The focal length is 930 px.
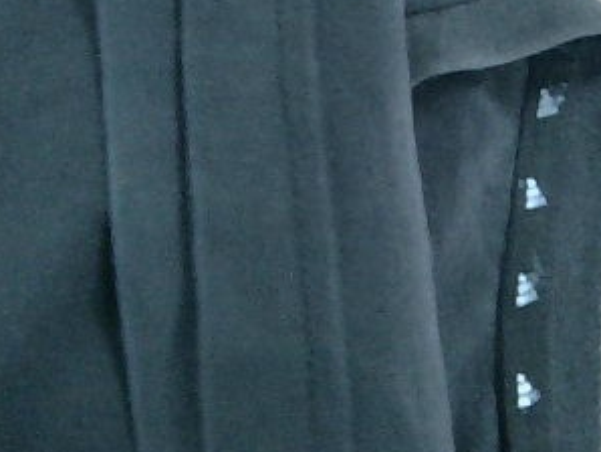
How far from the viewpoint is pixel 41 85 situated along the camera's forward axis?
148mm

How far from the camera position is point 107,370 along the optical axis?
147 mm

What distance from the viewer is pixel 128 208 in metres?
0.146

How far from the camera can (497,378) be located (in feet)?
0.588

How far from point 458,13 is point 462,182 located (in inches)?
1.35

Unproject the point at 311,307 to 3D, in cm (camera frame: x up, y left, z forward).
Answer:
(-1.3, -0.2, 14.7)

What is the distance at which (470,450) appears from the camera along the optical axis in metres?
0.173

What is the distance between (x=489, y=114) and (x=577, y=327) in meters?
0.047

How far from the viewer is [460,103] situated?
18.1 cm

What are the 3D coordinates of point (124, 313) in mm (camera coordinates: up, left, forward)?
(-13, 26, 147)

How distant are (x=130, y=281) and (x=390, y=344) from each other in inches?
1.62

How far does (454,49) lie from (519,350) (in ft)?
0.198

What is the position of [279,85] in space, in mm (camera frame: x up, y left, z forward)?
(23, 3, 151)

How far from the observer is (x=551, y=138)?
18.8cm

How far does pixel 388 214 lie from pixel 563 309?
54 mm

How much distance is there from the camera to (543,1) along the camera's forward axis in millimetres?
188

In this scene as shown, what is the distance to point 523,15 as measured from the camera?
0.612 ft
